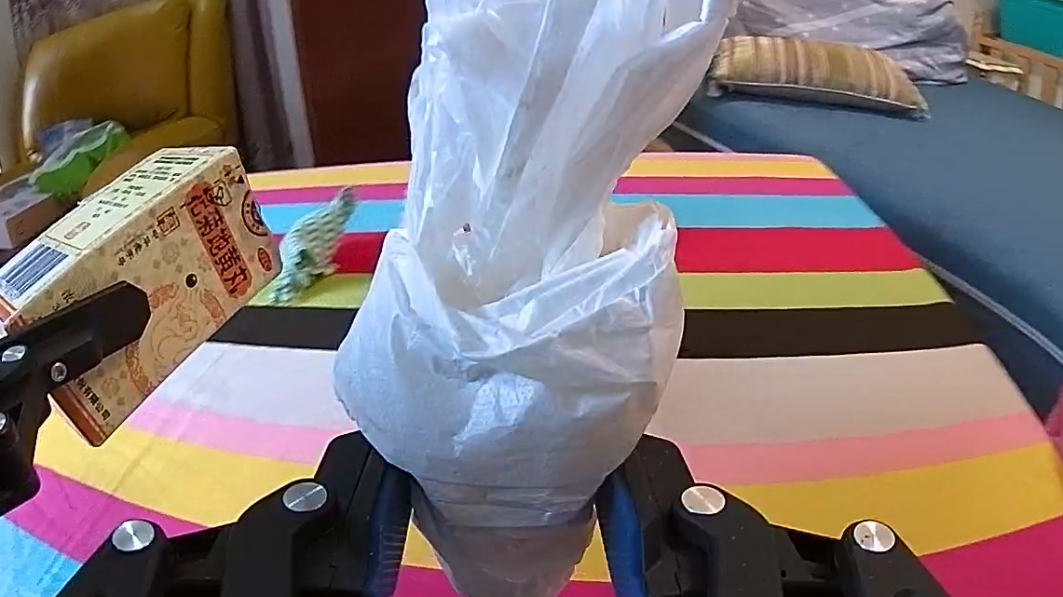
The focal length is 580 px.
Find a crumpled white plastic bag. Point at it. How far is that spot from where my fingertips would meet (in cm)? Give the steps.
Where the fingertips would meet: at (507, 408), depth ≈ 12.9 cm
Crumpled white plastic bag: at (535, 232), depth ≈ 8.6 cm
Ahead = object depth − fingertip depth = 8.6 − 12.9 = -4.3 cm
Right of the fingertips ≈ 0.4 cm
Down from the fingertips ≈ -3.9 cm
Distance = √(ahead² + right² + down²) = √((-4.3)² + 0.4² + (-3.9)²) = 5.8 cm
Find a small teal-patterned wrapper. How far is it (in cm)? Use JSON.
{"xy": [311, 251], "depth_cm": 37.3}
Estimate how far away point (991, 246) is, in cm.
58.1
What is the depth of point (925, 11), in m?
1.465
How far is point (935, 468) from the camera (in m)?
0.188
